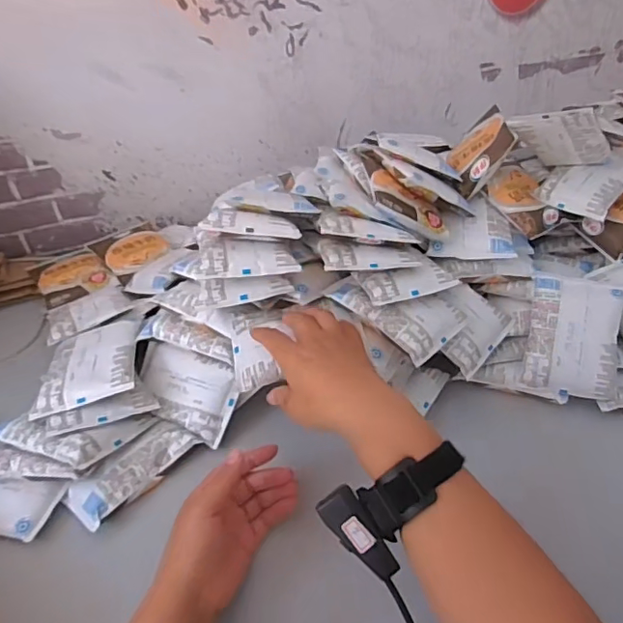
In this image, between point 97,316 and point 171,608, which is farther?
point 97,316

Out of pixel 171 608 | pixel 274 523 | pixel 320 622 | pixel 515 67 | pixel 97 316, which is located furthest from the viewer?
pixel 515 67

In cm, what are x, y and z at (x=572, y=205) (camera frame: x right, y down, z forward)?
(30.8, -12.5, 58.9)

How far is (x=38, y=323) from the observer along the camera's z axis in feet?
2.722

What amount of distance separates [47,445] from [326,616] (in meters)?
0.302

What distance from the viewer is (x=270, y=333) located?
50.2cm

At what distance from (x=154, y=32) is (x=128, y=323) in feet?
1.433

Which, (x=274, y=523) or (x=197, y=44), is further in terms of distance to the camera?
(x=197, y=44)

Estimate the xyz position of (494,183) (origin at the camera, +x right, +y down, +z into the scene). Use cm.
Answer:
(22.1, -15.5, 61.2)

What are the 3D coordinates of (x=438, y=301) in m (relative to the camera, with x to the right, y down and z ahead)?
(0.137, -0.012, 0.551)

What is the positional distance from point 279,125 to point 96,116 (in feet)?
0.907

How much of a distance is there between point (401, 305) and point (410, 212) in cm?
10.2

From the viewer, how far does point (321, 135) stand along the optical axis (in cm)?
93.7

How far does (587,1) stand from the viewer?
2.865 feet

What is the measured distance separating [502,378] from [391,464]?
0.803 ft

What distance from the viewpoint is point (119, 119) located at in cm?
85.2

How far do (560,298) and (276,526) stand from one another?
36.4 cm

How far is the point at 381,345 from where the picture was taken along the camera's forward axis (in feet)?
1.791

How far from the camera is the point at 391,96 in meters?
0.904

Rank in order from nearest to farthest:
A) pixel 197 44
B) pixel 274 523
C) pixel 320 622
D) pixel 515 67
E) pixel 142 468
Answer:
pixel 320 622
pixel 274 523
pixel 142 468
pixel 197 44
pixel 515 67

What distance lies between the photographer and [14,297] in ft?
2.831

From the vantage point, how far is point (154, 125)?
2.863 ft

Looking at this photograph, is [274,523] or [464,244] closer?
[274,523]
